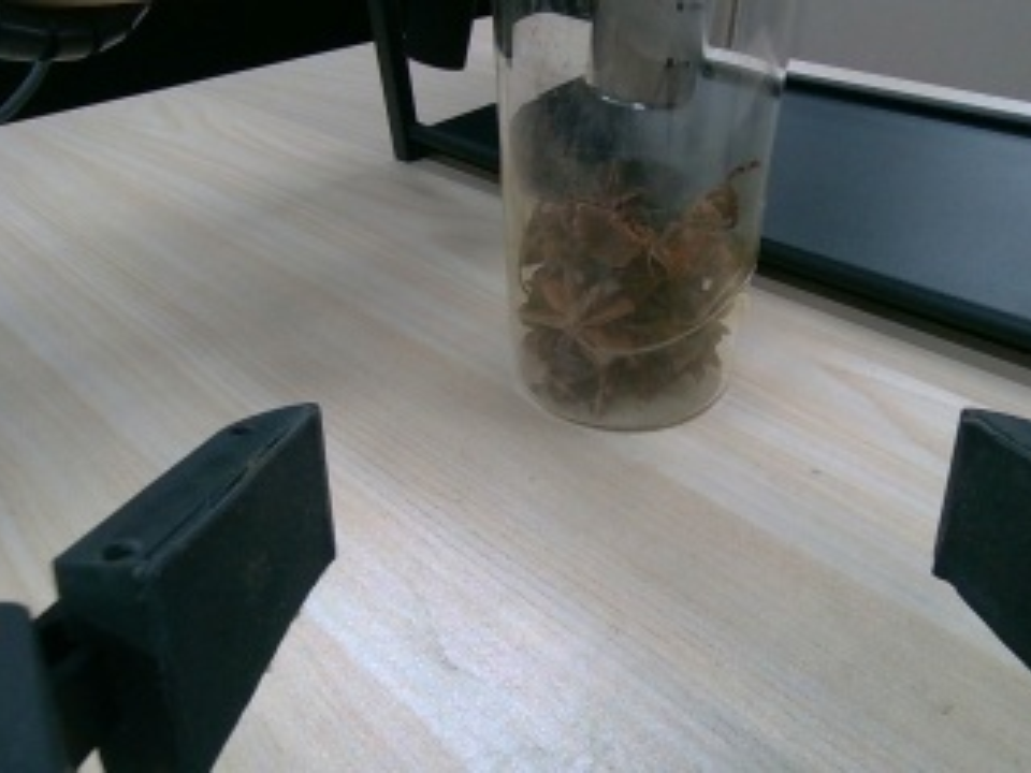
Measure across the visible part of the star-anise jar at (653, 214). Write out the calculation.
Real span ≈ 6.2 cm
Endpoints: (507, 214), (761, 214)
Apparent span = 761 - 507 = 254 px
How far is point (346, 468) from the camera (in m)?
0.179
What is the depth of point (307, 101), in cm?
41.4
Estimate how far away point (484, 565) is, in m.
0.156
